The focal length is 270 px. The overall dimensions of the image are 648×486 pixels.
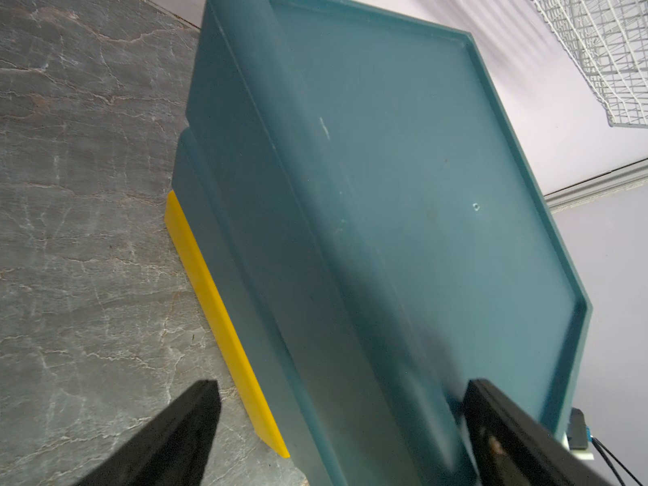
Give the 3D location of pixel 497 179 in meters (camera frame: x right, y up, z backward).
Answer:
(0.102, 0.035, -0.155)

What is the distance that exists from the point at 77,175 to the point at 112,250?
0.216 ft

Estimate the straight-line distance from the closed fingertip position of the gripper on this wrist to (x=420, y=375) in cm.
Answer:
3.1

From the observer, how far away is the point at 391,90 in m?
0.119

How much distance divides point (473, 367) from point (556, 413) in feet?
0.195

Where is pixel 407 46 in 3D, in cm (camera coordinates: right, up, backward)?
(4.3, 9.4, -13.6)

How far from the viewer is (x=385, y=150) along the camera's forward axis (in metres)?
0.109

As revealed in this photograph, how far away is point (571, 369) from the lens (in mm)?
139

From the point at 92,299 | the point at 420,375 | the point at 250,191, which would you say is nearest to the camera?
the point at 420,375

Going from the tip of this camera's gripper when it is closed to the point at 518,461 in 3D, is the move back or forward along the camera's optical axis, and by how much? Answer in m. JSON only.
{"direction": "back", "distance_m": 0.029}

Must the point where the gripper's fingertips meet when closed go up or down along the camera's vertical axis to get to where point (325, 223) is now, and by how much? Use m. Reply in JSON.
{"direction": "up", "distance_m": 0.055}

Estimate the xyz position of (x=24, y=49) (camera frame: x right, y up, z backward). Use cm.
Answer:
(-25.3, 15.4, -24.1)

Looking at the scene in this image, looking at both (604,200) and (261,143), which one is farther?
(604,200)

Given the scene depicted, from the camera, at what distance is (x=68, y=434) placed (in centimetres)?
20.1

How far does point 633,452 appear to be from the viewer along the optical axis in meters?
0.501

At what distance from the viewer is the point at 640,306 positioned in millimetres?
537

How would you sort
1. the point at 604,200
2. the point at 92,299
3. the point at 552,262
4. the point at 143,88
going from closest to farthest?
the point at 552,262 < the point at 92,299 < the point at 143,88 < the point at 604,200

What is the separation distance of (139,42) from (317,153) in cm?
33.4

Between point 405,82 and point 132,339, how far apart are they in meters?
0.264

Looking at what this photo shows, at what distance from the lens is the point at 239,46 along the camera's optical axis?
0.084 meters

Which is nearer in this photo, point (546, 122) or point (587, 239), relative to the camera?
point (546, 122)

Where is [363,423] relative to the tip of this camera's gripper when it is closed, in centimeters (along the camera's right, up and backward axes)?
(0.9, -1.1, -0.1)

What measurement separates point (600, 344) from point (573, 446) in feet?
1.171

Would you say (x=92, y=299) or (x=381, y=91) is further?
(x=92, y=299)

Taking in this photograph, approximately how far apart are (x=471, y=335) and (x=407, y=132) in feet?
0.278

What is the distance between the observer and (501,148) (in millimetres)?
167

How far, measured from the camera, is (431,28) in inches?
5.89
